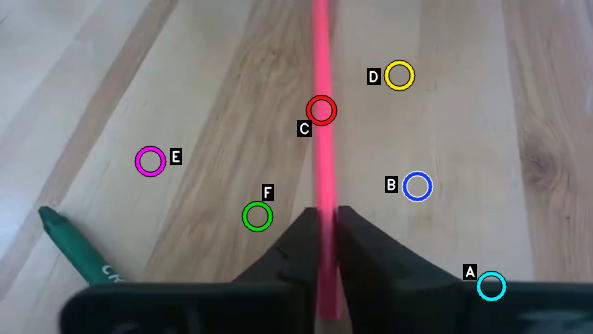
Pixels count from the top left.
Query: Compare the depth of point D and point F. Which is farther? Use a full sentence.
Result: Seen from the camera, of point D and point F the further one is point D.
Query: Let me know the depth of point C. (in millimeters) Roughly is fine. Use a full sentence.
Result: The estimated depth of point C from the camera is 114 millimeters.
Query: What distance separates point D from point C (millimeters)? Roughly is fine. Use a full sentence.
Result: The estimated distance from point C to point D is 39 millimeters.
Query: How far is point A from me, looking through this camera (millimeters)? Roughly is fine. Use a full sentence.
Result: Measured from the camera, point A is 36 millimeters away.
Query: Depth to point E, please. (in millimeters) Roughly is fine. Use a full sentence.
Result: Point E appears at a camera distance of 111 millimeters.
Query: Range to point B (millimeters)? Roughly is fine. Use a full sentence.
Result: The distance from the camera to point B is 105 millimeters.
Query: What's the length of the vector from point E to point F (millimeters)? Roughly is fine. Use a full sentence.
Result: The distance of point E from point F is about 46 millimeters.
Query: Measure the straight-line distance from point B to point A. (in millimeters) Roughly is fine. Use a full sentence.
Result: Between point B and point A, the distance is 73 millimeters.
